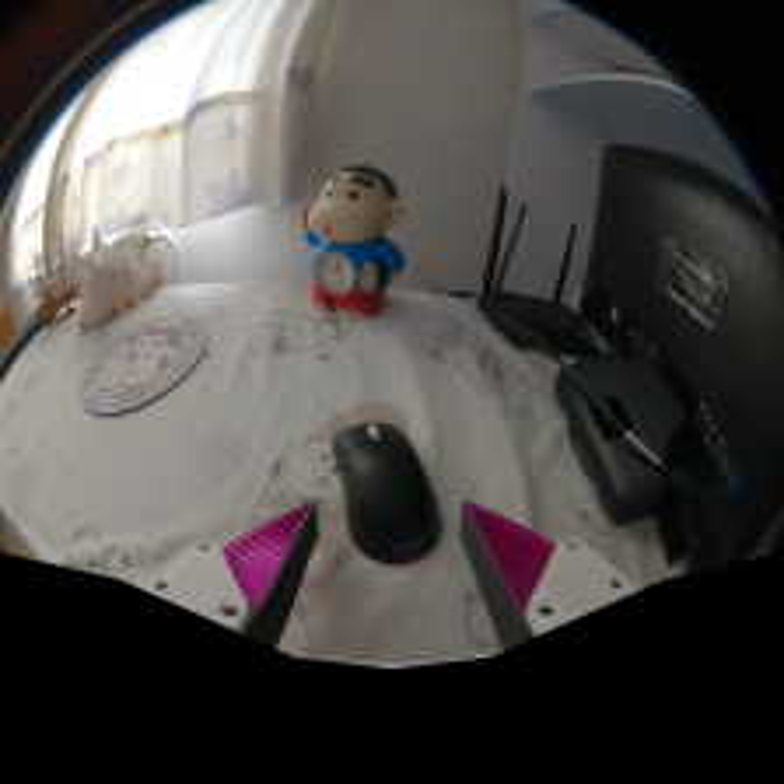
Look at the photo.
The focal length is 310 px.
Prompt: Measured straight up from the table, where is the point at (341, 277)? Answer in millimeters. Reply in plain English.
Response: It's 60 millimeters up.

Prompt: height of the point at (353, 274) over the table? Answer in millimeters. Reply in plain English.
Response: It's 69 millimeters up.

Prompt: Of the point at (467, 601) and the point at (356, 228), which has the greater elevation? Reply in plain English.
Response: The point at (356, 228) is higher.

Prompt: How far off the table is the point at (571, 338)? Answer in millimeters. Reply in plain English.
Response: Its height is 29 millimeters.

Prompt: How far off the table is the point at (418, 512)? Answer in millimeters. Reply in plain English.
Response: Its height is 25 millimeters.

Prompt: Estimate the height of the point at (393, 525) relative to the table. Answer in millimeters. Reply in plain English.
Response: It's 23 millimeters up.

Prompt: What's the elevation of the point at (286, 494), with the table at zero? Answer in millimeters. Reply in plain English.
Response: Its height is 0 millimeters.

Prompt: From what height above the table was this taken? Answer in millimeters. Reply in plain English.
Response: The camera is at 218 millimeters.

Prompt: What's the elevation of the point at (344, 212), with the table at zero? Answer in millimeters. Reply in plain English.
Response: Its height is 155 millimeters.

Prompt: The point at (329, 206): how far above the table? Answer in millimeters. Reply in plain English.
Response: It's 161 millimeters up.

